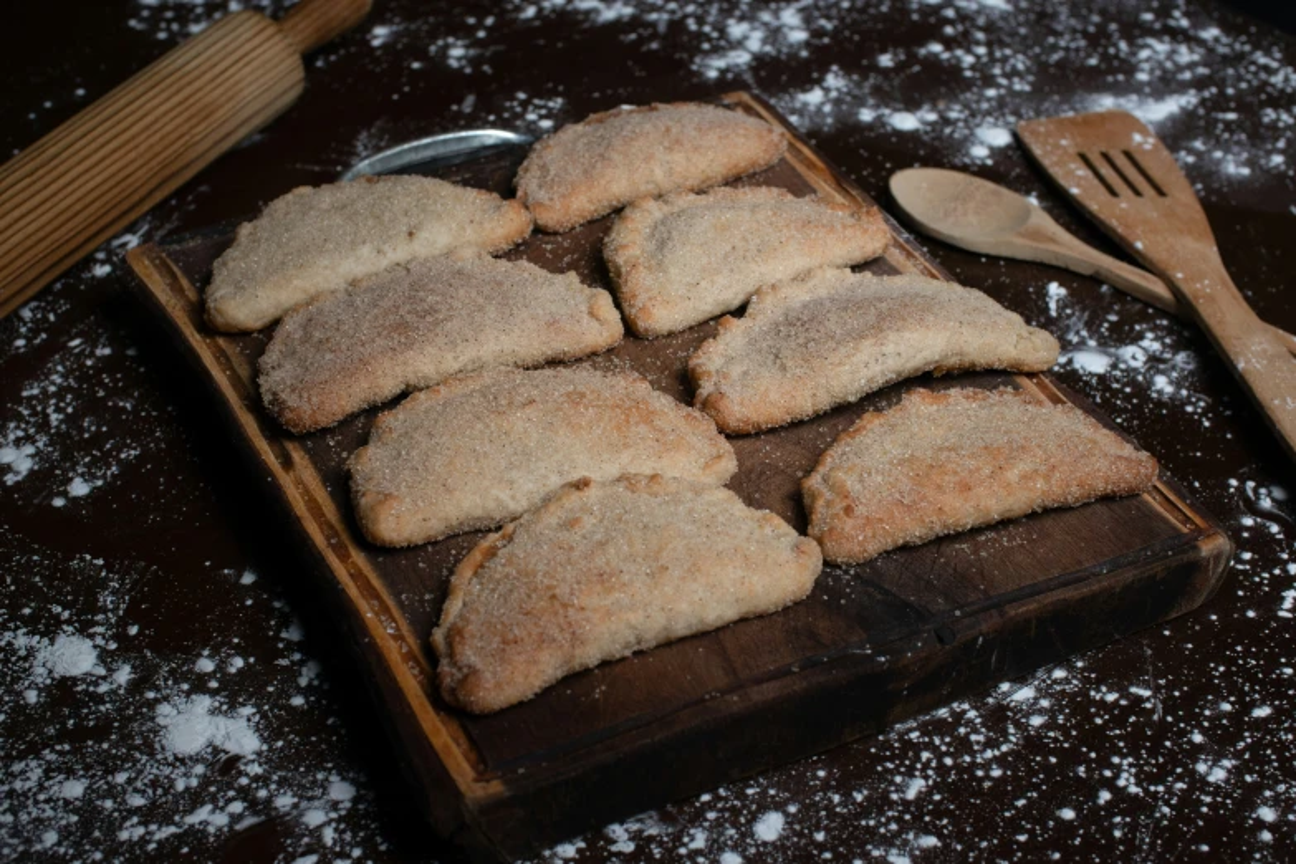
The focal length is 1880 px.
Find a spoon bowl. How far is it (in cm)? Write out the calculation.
Location: (959, 206)
Edge pixels: (891, 187), (1027, 222)
Span in the image = sqrt((1027 - 891)^2 + (222 - 187)^2) = 140 px
Actual span: about 6.1 cm
Distance = focal length * actual span / span in the image = 1880 * 6.1 / 140 = 81.9 cm
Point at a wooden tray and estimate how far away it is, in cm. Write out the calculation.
Location: (740, 664)
Edge pixels: (252, 482), (1195, 606)
Span in the image = sqrt((1195 - 252)^2 + (606 - 482)^2) = 951 px
Actual span: about 30.7 cm
Distance = focal length * actual span / span in the image = 1880 * 30.7 / 951 = 60.7 cm
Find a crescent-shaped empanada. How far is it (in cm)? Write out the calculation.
Location: (520, 447)
Edge pixels: (351, 477), (709, 417)
Span in the image = sqrt((709 - 351)^2 + (477 - 417)^2) = 363 px
Actual span: about 12.4 cm
Distance = focal length * actual span / span in the image = 1880 * 12.4 / 363 = 64.2 cm
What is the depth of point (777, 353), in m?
0.682
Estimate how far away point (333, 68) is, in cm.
95.3
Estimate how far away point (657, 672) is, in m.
0.591
